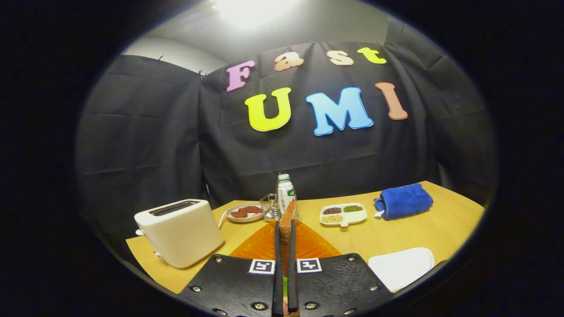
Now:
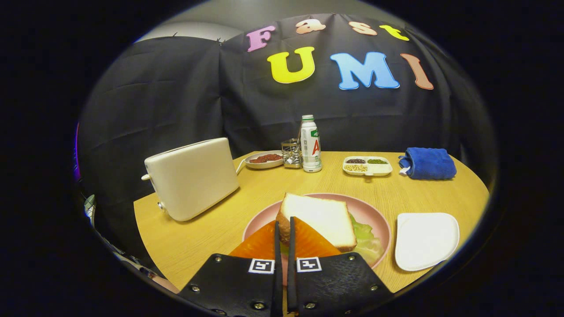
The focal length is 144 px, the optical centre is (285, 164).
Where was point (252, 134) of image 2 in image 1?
[231, 184]
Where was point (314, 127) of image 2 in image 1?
[290, 187]
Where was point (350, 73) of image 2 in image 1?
[325, 116]
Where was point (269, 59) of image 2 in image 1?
[246, 102]
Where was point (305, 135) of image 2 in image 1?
[282, 195]
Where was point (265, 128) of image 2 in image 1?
[244, 179]
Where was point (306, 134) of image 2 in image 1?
[282, 193]
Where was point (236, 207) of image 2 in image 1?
hidden
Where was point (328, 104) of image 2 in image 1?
[303, 151]
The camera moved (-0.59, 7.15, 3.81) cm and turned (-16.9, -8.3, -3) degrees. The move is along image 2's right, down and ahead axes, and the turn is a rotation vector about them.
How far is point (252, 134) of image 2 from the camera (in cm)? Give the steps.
Same point in image 1: (231, 184)
Lens distortion: small
With the camera's turn undone = (231, 184) rotated by (16.9, 8.3, 3) degrees = (254, 139)
Shift in y = 139 − 134 = 5 px, too small to triangulate
Depth by eye ≈ 97.2 cm
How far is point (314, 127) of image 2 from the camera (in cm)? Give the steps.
Same point in image 1: (290, 187)
Lens distortion: too large to triangulate
Depth by eye ≈ 43.3 cm
